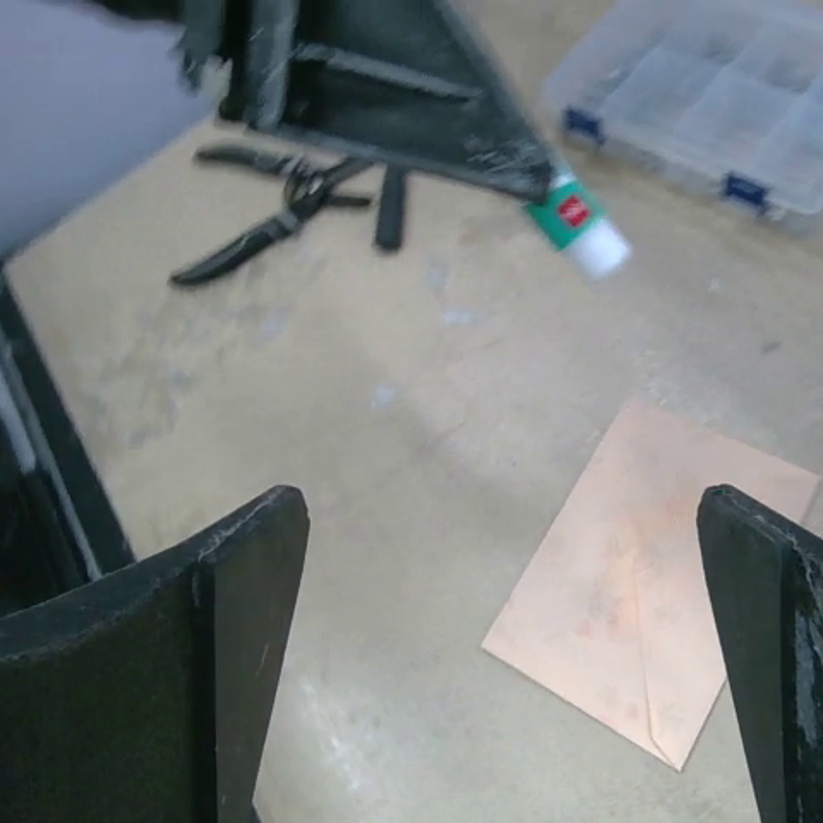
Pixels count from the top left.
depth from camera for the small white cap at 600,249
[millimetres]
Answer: 237
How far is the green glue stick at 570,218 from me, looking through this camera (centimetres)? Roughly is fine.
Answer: 23
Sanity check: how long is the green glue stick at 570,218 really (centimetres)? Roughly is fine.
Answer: 3
